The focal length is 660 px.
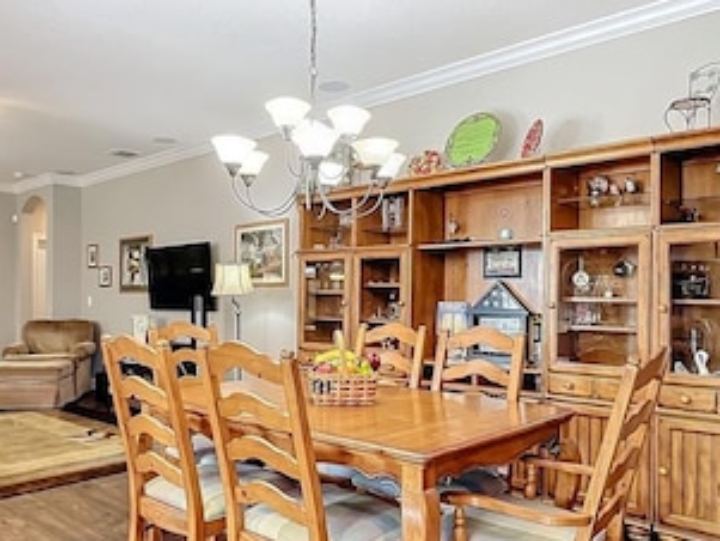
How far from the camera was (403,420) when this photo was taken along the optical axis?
2.28 meters

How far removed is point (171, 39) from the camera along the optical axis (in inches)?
158

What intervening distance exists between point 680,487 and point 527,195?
1.90 meters

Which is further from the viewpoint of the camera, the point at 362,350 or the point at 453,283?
the point at 453,283

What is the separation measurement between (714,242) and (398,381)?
1674 mm

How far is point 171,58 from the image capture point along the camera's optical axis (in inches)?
171

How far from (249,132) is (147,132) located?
3.35ft

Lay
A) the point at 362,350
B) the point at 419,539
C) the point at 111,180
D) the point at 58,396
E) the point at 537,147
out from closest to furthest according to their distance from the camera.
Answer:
the point at 419,539 < the point at 362,350 < the point at 537,147 < the point at 58,396 < the point at 111,180

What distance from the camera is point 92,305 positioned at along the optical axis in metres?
8.20

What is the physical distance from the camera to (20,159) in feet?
23.9

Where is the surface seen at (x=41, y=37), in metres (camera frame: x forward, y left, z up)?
(3.95, 1.92, 1.39)

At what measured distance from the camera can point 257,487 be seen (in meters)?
2.01

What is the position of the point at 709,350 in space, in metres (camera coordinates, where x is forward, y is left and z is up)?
(3.41, -1.72, -0.41)

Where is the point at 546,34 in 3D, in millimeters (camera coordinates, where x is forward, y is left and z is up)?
(4049, -1076, 1367)

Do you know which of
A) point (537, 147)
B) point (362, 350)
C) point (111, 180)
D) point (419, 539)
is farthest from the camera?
point (111, 180)

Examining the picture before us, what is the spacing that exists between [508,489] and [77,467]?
2961 mm

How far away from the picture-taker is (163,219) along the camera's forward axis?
7.14 metres

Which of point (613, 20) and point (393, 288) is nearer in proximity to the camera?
point (613, 20)

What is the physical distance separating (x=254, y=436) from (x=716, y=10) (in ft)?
10.6

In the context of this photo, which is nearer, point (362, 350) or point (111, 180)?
point (362, 350)

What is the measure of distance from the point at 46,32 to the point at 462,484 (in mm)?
3423

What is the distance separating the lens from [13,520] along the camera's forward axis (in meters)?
3.33

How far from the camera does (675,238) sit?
3295mm
